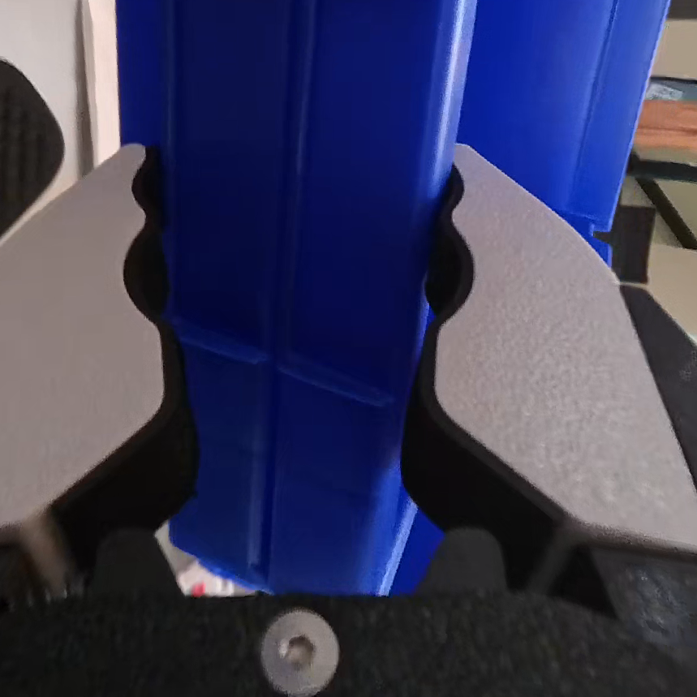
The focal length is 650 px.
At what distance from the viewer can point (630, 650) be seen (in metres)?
0.059

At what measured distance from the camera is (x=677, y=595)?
66mm

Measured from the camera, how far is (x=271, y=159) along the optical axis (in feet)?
0.354

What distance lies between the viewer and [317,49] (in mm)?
95

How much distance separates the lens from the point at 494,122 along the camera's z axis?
0.350 meters

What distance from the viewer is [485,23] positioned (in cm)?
32.5

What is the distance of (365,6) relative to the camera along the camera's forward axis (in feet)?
0.293

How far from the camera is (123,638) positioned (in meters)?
0.056
